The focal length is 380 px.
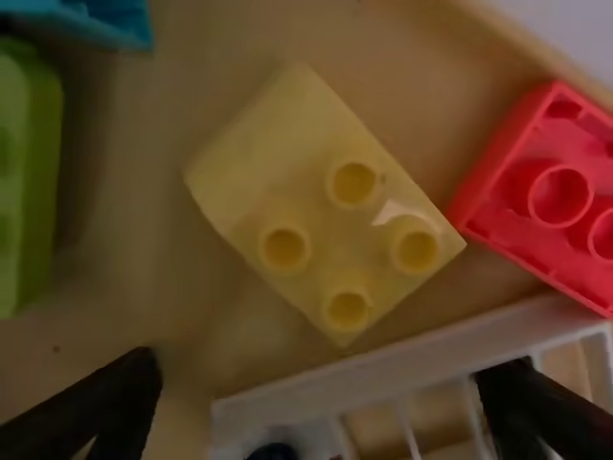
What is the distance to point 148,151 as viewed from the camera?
0.082m

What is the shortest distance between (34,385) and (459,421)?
116mm

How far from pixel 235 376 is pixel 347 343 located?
1.53 inches

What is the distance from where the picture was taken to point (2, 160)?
0.064 meters

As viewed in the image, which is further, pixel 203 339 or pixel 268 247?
pixel 203 339

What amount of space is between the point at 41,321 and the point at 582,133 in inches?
5.31

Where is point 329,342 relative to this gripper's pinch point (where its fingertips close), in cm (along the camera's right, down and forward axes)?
(0.3, -0.6, 0.2)

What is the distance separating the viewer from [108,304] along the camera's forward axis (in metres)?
0.094

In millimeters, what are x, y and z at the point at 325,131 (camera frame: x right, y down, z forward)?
(2, -19, 72)

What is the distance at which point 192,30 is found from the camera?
7.5cm

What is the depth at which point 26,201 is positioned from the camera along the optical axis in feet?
0.225

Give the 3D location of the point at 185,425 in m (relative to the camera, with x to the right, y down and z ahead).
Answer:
(-0.036, 0.054, 0.104)

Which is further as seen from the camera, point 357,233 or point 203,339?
point 203,339

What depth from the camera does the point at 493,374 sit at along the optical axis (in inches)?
3.46

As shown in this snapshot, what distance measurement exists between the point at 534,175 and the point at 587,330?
0.131ft

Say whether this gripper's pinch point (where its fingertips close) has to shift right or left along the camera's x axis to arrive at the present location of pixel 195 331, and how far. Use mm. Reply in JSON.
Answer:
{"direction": "left", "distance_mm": 31}

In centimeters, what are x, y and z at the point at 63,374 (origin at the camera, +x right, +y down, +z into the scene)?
(-6.8, 3.8, 10.0)

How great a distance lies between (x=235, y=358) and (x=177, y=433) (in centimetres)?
3.0

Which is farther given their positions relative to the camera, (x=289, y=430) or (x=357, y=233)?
(x=289, y=430)

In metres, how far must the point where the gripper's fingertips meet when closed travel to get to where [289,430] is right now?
0.018

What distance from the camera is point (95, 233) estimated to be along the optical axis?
0.290 ft

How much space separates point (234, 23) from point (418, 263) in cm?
6.0

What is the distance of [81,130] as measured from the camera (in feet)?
0.267

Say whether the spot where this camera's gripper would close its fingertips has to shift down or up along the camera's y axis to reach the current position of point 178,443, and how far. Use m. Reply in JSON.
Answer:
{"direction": "down", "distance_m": 0.025}

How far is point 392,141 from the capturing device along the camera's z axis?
0.267 feet
